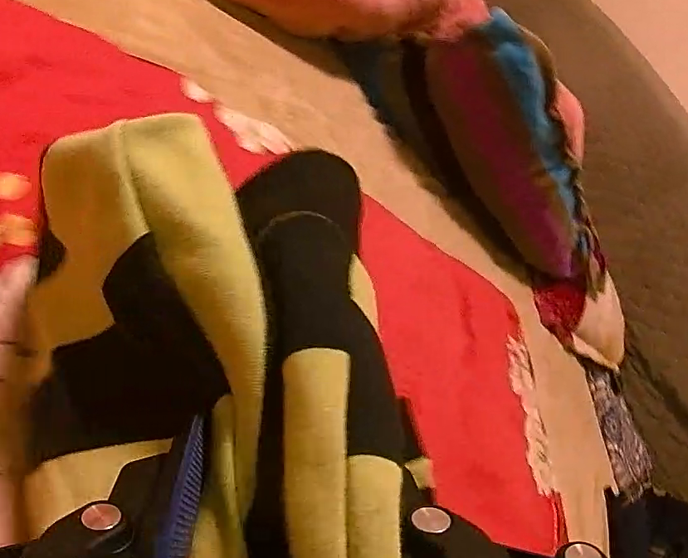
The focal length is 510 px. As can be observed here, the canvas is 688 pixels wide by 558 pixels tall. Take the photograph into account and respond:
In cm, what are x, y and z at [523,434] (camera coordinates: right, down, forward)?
(23.1, 19.2, 59.9)

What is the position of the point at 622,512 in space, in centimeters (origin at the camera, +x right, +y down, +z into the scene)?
(53.9, 42.1, 78.5)

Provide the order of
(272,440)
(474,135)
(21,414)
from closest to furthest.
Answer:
(272,440)
(21,414)
(474,135)

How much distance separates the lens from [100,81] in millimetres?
316

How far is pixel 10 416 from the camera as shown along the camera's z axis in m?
0.190

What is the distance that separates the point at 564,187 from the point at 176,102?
64.2cm

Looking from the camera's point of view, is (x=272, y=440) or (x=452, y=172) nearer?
(x=272, y=440)

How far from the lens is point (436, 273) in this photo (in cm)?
60.2

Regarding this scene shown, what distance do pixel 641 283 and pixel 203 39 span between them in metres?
1.235

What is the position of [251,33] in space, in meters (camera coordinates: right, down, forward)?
(-0.108, -0.311, 0.586)

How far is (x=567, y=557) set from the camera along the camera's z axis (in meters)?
0.067

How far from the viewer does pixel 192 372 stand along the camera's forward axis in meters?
0.112

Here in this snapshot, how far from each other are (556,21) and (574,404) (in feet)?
4.711

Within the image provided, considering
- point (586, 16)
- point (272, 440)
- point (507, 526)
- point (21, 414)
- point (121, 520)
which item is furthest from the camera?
point (586, 16)

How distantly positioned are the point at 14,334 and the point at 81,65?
8.27 inches

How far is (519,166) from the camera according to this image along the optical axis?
0.727 metres

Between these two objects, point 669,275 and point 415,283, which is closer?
point 415,283

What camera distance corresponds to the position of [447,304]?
0.587 m

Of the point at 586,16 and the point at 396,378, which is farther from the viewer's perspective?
the point at 586,16

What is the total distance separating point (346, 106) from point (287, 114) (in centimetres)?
17.2

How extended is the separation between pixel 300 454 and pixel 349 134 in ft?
1.964

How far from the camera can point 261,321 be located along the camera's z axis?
0.105 meters

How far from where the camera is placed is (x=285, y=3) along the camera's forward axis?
1.975 ft
